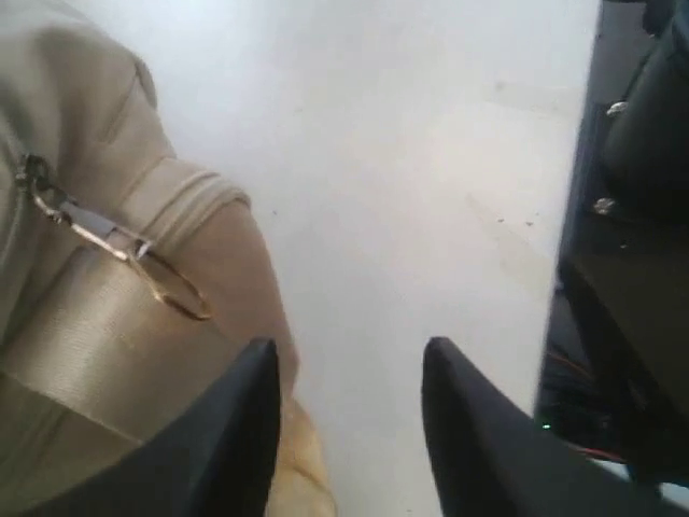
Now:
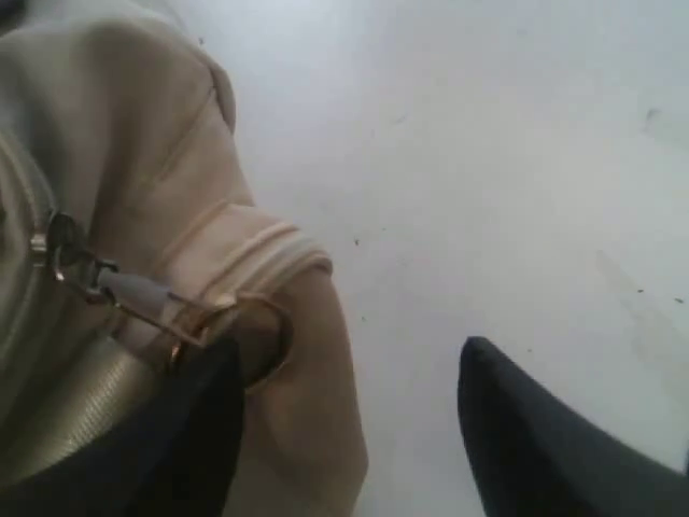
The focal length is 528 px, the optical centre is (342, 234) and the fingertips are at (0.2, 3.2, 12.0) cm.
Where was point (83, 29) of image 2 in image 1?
[32, 33]
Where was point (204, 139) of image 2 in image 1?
[135, 112]
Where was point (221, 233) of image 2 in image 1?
[161, 177]
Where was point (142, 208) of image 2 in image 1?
[98, 163]
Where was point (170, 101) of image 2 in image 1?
[106, 85]
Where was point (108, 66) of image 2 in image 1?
[55, 60]
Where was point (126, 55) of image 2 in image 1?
[68, 51]
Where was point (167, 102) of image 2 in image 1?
[103, 86]
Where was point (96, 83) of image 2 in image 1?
[47, 72]
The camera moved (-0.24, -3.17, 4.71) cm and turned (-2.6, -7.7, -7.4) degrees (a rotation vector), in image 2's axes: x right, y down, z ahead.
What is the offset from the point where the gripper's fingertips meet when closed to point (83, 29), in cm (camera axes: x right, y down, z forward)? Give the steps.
Match in image 1: (32, 33)
Lens distortion: small
Corrected for the turn = (32, 33) rotated by (2.6, 7.7, 7.4) degrees = (144, -14)
Shift in x = 144 - 83 = 61 px
Pixels from centre = 144 - 342 = -198 px
Depth = (focal length * move right - pixels from centre * move ahead) / shift = (528 * (-0.24) - (-198) * 4.71) / 61 = (-126.72 - (-932.58)) / 61 = 805.86 / 61 = 13.2 cm
Right of the camera = (x - centre x) * depth / focal length = (83 - 342) * 13.2 / 528 = -6.5 cm
Down from the camera = (y - centre y) * depth / focal length = (29 - 234) * 13.2 / 528 = -5.1 cm
Offset = (right, down, depth) - fingertips = (-6.5, -5.1, 13.2) - (0.2, 3.2, 12.0) = (-6.7, -8.3, 1.2) cm
Between the fingers? no
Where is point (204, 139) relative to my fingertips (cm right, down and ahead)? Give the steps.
Match in image 1: (135, 112)
Lens distortion: small
Corrected for the turn = (135, 112) rotated by (2.6, 7.7, 7.4) degrees = (229, 71)
Shift in y = 71 - 139 = -68 px
Pixels from centre = 71 - 234 = -163 px
Depth = (focal length * move down - pixels from centre * move ahead) / shift = (528 * (-3.17) - (-163) * 4.71) / (-68) = (-1673.76 - (-767.73)) / (-68) = -906.03 / (-68) = 13.3 cm
Right of the camera = (x - centre x) * depth / focal length = (204 - 342) * 13.3 / 528 = -3.5 cm
Down from the camera = (y - centre y) * depth / focal length = (139 - 234) * 13.3 / 528 = -2.4 cm
Offset = (right, down, depth) - fingertips = (-3.5, -2.4, 13.3) - (0.2, 3.2, 12.0) = (-3.7, -5.6, 1.3) cm
Between the fingers? no
